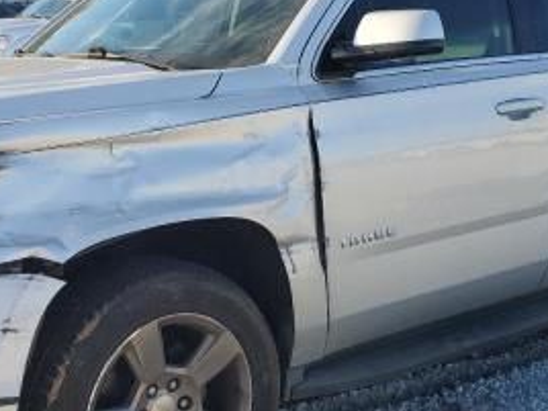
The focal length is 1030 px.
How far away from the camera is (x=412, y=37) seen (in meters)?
3.31

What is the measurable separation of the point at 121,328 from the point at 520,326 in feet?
6.08

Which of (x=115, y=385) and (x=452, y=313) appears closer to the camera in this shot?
(x=115, y=385)

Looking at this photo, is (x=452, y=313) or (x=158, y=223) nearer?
(x=158, y=223)

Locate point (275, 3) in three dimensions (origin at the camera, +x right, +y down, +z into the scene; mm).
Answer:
(2, -714, 3658)

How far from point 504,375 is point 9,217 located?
2777 mm

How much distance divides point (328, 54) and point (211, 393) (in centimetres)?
118

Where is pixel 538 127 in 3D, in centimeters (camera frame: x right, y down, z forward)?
(103, -30, 406)

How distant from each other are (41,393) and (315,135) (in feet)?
3.92

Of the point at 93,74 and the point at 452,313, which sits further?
the point at 452,313

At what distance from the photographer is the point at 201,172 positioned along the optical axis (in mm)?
3074

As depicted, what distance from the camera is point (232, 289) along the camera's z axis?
10.4 ft

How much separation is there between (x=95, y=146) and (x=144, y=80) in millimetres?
383

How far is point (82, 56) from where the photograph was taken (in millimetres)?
3871

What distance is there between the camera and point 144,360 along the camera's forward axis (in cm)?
304

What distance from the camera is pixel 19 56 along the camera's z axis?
4123 millimetres

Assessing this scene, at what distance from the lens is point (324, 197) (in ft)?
11.0

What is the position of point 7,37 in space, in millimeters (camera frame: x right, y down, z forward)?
(-3465, -2175, 13349)

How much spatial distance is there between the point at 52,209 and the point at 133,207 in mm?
261

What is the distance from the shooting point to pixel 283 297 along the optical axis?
3.38m

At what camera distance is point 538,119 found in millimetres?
4060
